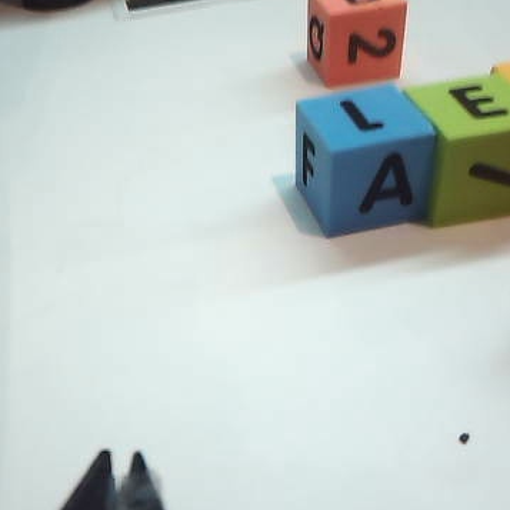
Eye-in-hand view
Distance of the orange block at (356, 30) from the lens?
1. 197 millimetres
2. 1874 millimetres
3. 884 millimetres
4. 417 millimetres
4. 417 millimetres
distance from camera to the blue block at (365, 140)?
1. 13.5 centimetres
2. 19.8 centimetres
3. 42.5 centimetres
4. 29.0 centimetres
4. 29.0 centimetres
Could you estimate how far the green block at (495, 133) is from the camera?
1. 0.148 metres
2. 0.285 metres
2. 0.285 metres
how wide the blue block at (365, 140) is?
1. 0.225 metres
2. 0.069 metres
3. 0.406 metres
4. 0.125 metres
2. 0.069 metres
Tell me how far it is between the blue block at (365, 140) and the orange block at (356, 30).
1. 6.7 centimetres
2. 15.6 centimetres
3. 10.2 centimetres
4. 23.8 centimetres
2. 15.6 centimetres
